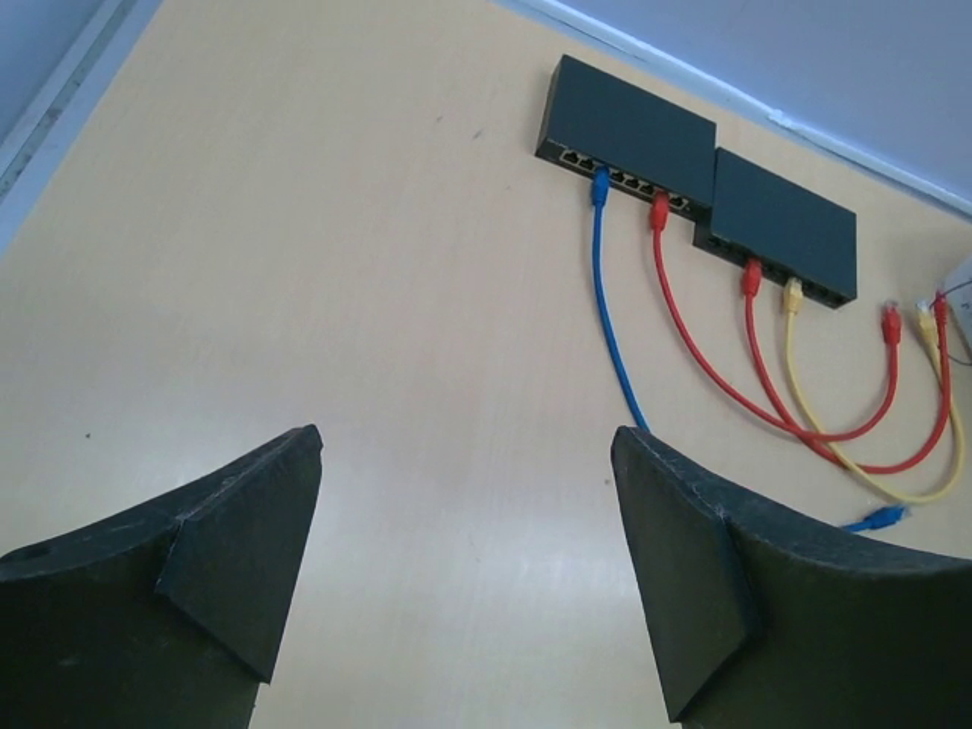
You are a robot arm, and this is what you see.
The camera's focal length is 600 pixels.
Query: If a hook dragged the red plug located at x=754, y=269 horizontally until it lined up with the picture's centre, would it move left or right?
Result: left
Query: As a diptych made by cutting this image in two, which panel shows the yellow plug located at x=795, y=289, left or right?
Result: right
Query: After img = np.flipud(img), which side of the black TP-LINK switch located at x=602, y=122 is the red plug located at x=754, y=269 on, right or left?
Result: right
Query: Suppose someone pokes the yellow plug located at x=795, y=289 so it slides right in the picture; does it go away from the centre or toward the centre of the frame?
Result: away from the centre
